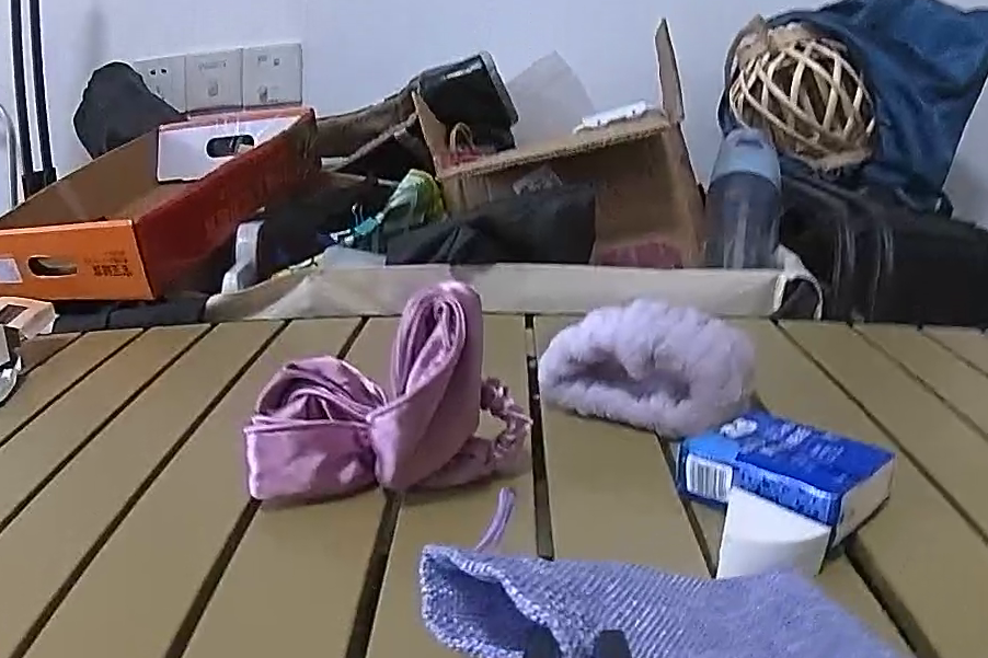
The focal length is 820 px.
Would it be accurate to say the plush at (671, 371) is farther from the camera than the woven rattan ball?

No

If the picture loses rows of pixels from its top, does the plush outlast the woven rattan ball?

Yes

